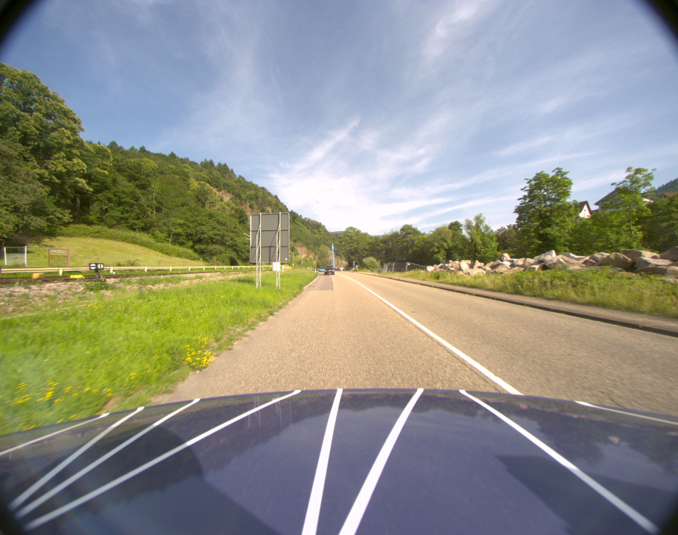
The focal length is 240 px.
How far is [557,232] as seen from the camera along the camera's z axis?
35051mm

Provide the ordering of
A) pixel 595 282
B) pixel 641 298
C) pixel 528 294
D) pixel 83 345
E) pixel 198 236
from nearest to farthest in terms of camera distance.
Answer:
pixel 83 345 < pixel 641 298 < pixel 595 282 < pixel 528 294 < pixel 198 236

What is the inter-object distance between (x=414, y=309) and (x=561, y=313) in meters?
4.25

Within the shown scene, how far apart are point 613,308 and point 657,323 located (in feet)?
3.65

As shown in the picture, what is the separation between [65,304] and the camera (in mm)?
7582

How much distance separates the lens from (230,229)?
181 ft

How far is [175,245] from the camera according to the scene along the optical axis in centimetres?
5293

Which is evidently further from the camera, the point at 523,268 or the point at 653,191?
the point at 653,191

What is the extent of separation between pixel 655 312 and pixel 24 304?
17.2 metres

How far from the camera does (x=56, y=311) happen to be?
7023mm

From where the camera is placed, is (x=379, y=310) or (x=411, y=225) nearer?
(x=379, y=310)

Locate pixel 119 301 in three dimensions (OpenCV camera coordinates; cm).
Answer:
(-849, 121, 915)

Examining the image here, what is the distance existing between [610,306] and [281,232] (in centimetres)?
1413

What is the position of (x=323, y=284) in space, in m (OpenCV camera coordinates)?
(-1.58, 1.34, 22.84)

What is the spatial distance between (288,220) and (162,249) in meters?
48.4

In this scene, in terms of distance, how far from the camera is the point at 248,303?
28.4ft

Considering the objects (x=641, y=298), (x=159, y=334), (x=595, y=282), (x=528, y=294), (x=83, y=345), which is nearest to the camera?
(x=83, y=345)

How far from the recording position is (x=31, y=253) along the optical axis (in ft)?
94.1

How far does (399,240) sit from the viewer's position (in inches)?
2567

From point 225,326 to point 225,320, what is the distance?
99cm

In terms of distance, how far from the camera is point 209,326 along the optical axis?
5.79m

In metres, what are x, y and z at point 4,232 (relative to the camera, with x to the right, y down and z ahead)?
(-33.31, -3.77, 23.60)

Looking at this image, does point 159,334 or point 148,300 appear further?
point 148,300
